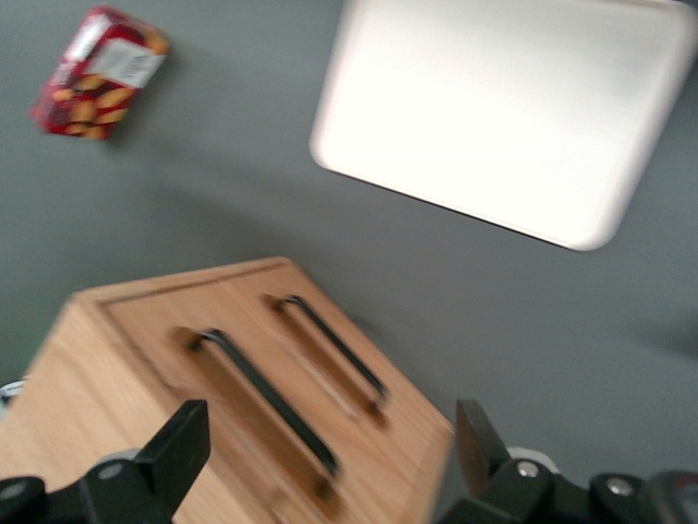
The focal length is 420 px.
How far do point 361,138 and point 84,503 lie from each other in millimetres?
512

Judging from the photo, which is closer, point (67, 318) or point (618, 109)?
point (67, 318)

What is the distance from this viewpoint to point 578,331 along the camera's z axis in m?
0.493

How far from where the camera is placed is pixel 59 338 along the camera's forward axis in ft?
1.033

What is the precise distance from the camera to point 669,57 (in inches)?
16.72

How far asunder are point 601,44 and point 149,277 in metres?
0.716

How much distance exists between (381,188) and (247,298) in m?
0.225

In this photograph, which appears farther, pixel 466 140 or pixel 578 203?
pixel 466 140

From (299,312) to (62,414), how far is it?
0.812 feet

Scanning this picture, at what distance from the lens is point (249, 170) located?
616mm

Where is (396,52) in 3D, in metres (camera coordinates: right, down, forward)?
(0.053, -0.260, 0.517)

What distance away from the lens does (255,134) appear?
60.4 cm

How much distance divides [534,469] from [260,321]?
1.221 feet

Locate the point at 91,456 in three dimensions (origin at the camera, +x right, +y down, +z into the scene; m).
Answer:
(-0.199, 0.147, 0.316)

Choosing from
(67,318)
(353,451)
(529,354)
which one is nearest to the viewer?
(67,318)

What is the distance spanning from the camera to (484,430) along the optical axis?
0.116 m

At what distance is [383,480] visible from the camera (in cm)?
39.0

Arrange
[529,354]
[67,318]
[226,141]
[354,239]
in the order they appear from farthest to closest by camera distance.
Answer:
[226,141]
[354,239]
[529,354]
[67,318]

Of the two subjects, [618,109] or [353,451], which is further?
[618,109]

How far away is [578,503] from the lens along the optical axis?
0.091 m

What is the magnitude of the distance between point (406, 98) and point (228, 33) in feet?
0.927

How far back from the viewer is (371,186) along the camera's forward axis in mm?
556

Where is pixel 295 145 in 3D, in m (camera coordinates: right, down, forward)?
(-0.082, -0.163, 0.585)
